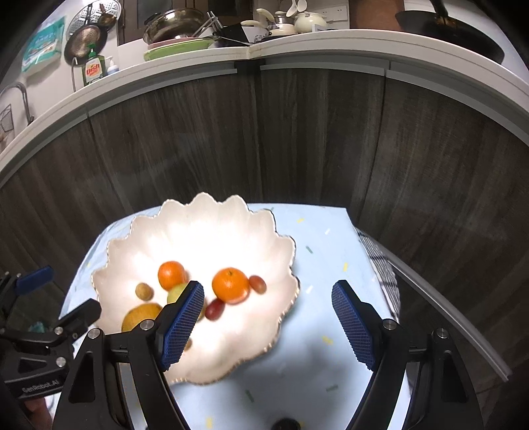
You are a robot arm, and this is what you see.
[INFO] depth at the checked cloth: 27.9 cm.
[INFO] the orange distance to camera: 23.2 cm.
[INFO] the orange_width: 4.7 cm.
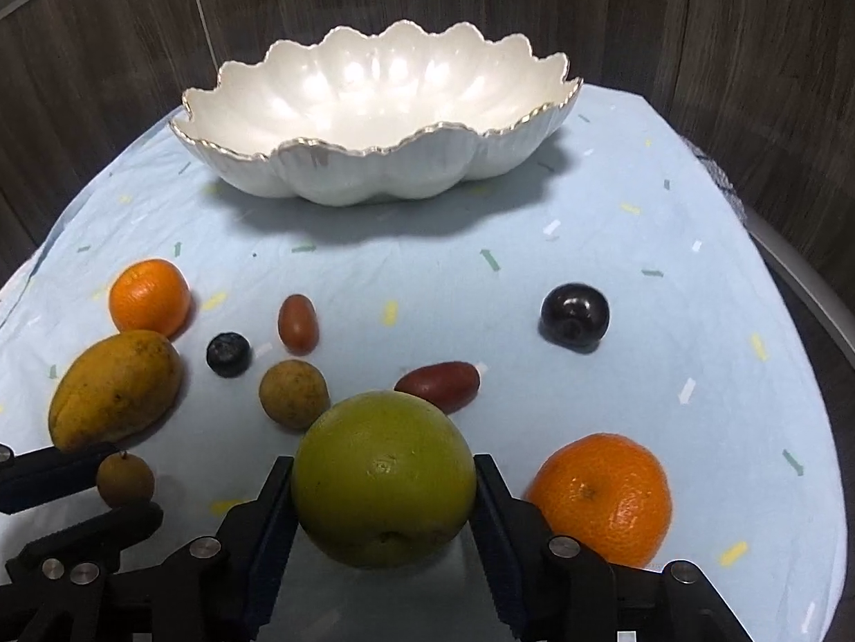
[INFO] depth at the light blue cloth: 20.4 cm.
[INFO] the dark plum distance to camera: 15.8 cm.
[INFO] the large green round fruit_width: 4.5 cm.
